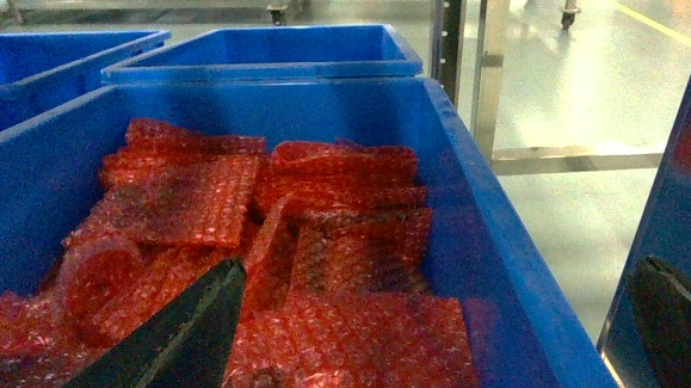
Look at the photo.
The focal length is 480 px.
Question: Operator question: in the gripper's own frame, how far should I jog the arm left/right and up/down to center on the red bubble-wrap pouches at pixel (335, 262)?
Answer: Move the gripper 5.4cm to the left and 17.9cm down.

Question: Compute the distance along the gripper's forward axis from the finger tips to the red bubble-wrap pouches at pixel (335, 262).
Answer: Approx. 20.2cm.

